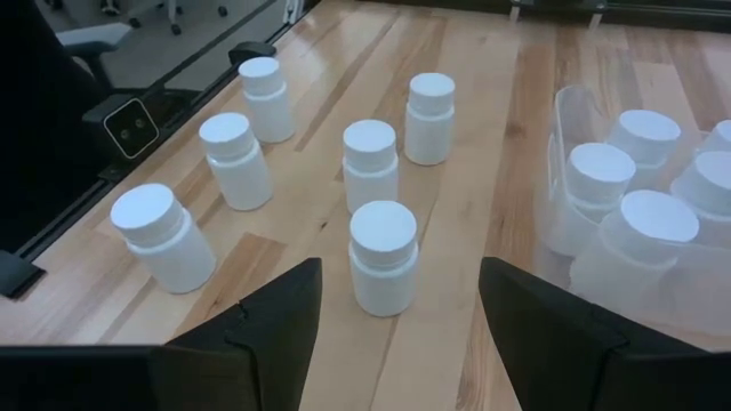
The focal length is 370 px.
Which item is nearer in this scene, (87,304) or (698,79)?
(87,304)

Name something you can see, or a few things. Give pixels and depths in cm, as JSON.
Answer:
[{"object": "basket", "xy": [640, 217], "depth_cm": 18.9}]

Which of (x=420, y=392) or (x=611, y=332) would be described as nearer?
(x=611, y=332)

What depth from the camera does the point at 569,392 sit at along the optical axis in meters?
0.066

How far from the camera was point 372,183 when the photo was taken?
259 mm

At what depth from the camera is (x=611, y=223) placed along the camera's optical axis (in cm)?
19.9

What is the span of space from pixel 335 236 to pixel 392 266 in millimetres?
93

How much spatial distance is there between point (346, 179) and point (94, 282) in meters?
0.195

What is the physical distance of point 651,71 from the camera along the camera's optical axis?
42.5 cm

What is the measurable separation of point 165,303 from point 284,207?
110 millimetres

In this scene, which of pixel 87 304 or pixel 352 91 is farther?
pixel 352 91

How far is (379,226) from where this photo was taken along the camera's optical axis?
19.8 cm

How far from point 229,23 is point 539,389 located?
3.067m

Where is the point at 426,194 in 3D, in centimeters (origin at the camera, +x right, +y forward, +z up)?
(5.0, 30.9, 1.1)

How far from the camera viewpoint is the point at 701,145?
0.240 metres

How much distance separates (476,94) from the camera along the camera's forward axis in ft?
1.336

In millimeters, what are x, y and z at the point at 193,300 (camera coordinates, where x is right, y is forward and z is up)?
(-117, 251, -63)

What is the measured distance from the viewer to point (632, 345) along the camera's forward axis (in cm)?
5.8
